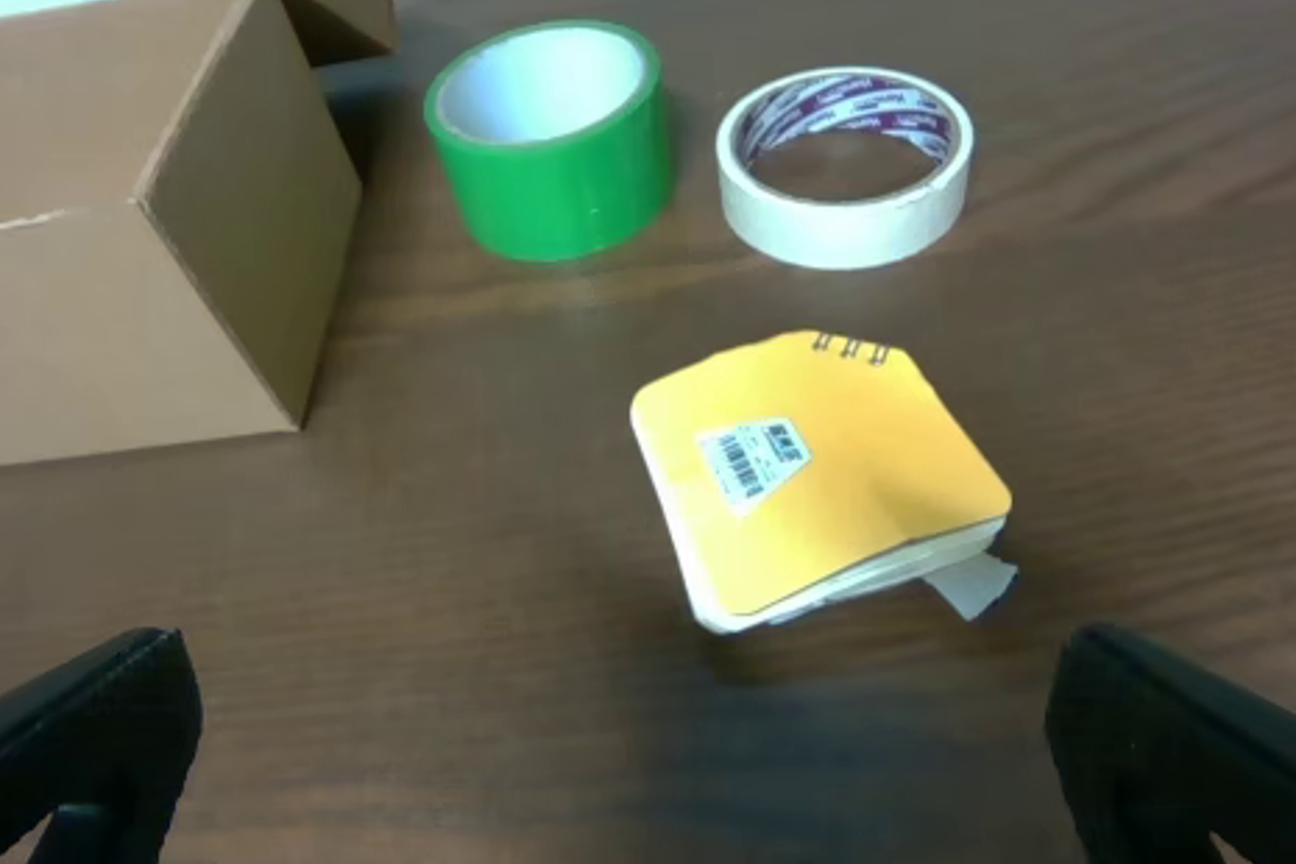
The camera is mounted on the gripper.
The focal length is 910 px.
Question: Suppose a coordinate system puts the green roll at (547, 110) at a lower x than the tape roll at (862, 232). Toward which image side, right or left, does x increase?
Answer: right

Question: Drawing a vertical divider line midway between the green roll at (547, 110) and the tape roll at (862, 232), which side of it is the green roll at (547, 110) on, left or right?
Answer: left

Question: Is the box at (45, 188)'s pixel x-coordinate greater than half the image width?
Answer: no

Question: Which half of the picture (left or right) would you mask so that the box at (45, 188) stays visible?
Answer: right

